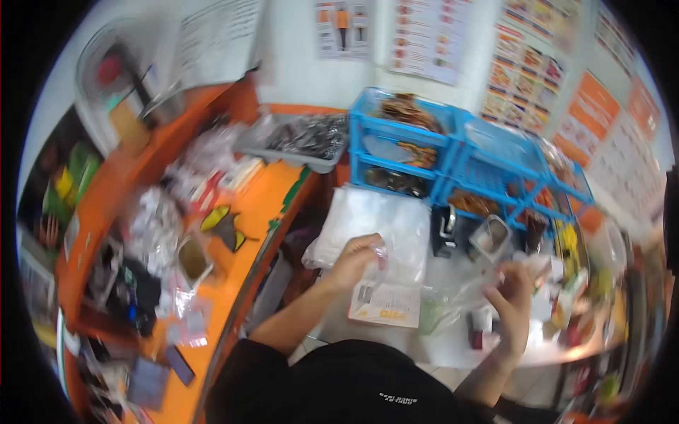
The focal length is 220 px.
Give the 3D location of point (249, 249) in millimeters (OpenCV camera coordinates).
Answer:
(-344, 97, 679)

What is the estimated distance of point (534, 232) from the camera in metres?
0.627

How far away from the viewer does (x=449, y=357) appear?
50.7cm

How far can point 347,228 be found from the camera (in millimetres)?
637

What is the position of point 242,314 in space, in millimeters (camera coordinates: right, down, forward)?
(-361, 313, 615)

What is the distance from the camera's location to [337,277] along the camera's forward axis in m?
0.330

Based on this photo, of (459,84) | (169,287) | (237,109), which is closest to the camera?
(459,84)

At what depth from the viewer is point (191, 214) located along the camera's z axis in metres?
0.678

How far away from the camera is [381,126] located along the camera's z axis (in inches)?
21.29

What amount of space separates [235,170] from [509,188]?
1068 mm

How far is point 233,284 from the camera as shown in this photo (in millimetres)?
608

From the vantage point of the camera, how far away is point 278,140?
2.913 ft

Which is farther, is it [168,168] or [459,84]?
[168,168]

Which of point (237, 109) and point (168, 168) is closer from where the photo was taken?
point (168, 168)

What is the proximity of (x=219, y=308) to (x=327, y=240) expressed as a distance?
1.382ft

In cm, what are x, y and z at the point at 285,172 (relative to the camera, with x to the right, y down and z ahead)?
(-26.9, -20.1, 86.3)

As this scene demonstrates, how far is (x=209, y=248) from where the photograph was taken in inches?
26.38

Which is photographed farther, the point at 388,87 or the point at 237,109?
the point at 237,109

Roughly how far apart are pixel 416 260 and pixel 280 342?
0.423 metres

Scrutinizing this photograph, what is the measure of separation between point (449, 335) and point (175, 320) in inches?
36.26

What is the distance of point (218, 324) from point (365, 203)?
2.048ft

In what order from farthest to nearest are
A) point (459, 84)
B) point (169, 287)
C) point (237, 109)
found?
point (237, 109) → point (169, 287) → point (459, 84)

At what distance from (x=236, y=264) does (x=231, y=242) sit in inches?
3.19
